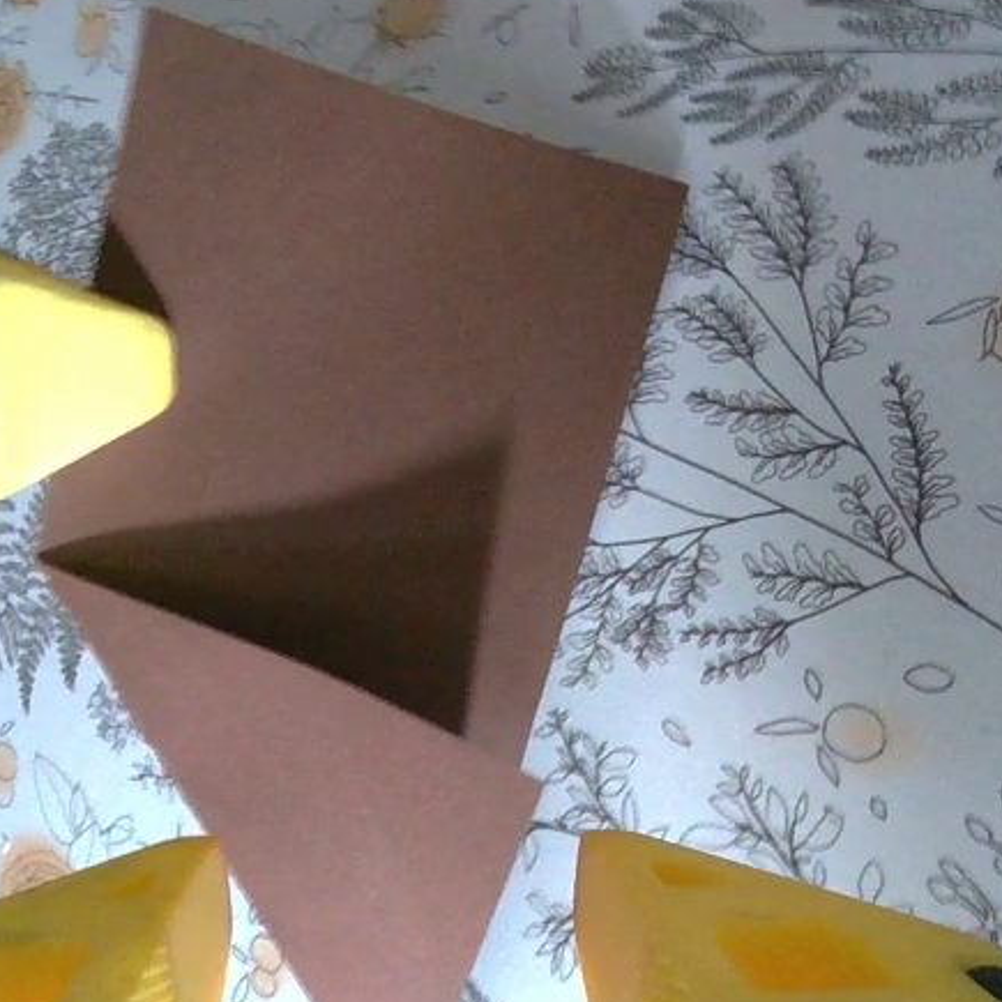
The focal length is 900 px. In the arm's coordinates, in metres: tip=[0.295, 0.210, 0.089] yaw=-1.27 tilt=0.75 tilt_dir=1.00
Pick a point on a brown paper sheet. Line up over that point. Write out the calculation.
Brown paper sheet: pixel (316, 570)
Spot straight below the gripper: (626, 774)
Error right in the image ≈ -0.047 m
Error up in the image ≈ 0.038 m
Image right, in the arm's axes = (cos(yaw), sin(yaw)) = (cos(-1.27), sin(-1.27)) = (0.296, -0.955)
Image up, in the arm's axes = (-sin(yaw), cos(yaw)) = (0.955, 0.296)
Move = error right × image right + error up × image up = -0.047 × (0.296, -0.955) + 0.038 × (0.955, 0.296) = (0.022, 0.056) m
Target = tip + move = (0.295, 0.210) + (0.022, 0.056) = (0.317, 0.266) m
Length of the move = √(0.022² + 0.056²) = 0.060 m
Lined up before the move (within 0.02 m)? 0.060 ≥ 0.02, so no
